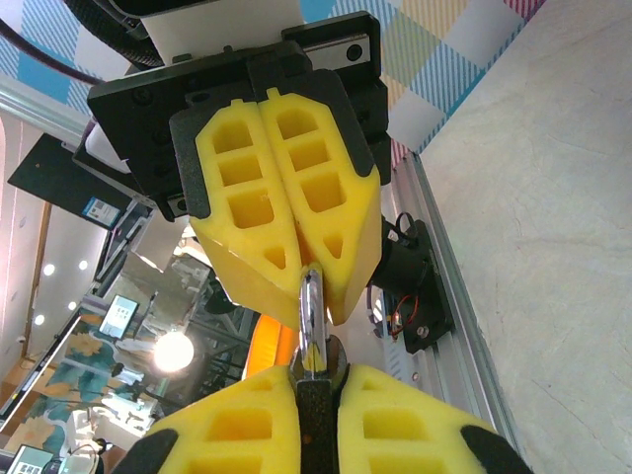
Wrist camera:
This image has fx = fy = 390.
The distance between the lens and pixel (244, 285) is 10.2 centimeters.
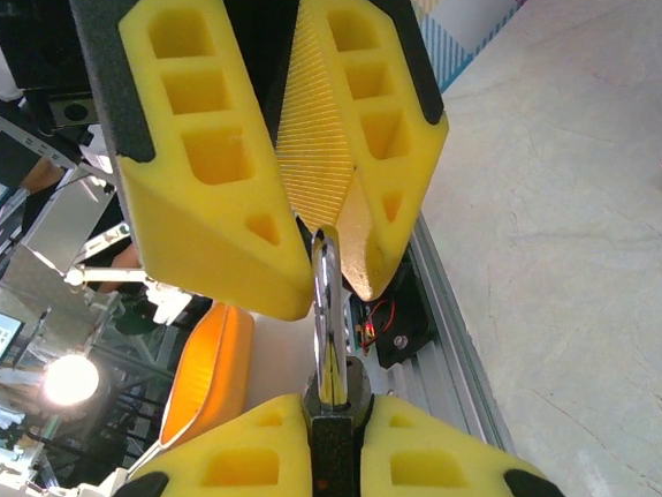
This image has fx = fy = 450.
The distance between the lens and pixel (253, 76) is 13.2 centimeters.
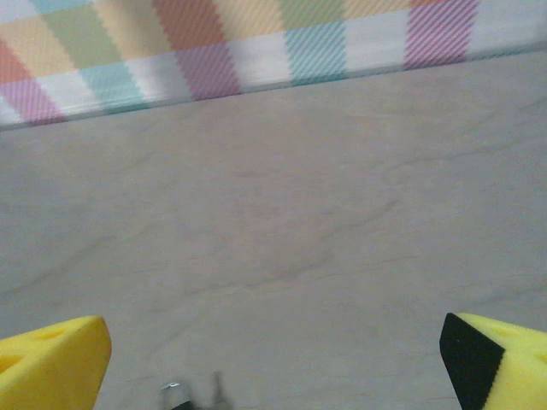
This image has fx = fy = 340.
The distance between the lens and pixel (324, 39) is 49.6 centimeters.
